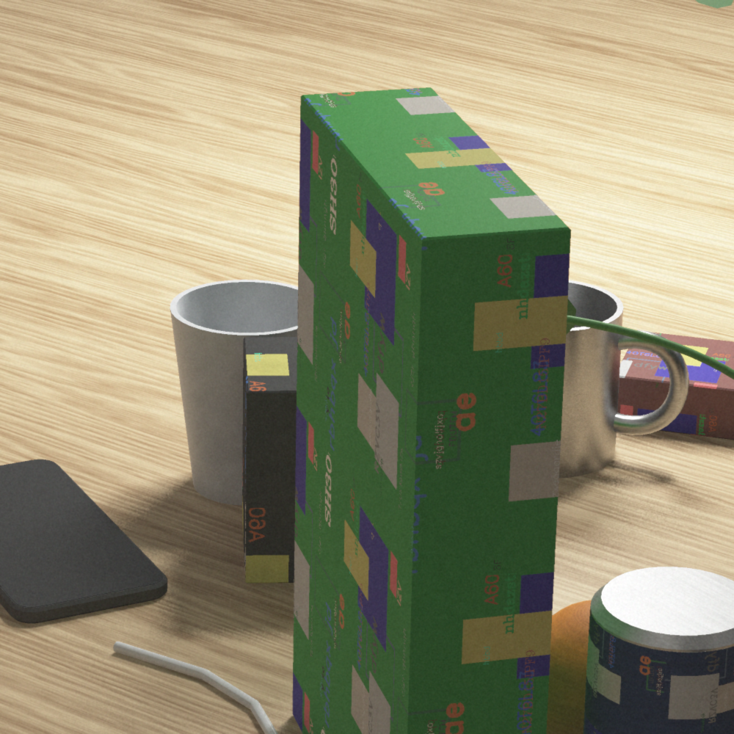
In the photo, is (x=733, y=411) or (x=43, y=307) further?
(x=43, y=307)

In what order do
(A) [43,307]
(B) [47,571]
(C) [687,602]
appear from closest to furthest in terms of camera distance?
1. (C) [687,602]
2. (B) [47,571]
3. (A) [43,307]

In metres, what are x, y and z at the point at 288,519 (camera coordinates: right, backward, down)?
(-0.037, -1.406, 0.072)

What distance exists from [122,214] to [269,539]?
0.535m

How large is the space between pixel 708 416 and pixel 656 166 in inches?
17.98

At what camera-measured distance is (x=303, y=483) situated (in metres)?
1.244

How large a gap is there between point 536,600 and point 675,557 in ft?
1.177

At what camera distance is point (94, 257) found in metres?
1.828

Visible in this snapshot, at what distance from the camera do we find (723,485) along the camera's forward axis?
1534 millimetres

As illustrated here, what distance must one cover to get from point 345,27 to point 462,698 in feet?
4.149

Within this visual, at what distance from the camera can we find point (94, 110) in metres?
2.105

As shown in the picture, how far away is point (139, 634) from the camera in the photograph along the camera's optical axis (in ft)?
4.486

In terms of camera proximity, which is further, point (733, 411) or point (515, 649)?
point (733, 411)

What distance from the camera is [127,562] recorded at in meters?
1.418

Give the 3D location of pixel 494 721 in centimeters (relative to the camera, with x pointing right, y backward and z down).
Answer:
(4.8, -112.1, 13.3)

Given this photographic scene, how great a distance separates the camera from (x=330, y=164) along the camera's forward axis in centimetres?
115.6

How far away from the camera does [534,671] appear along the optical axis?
111.8 cm
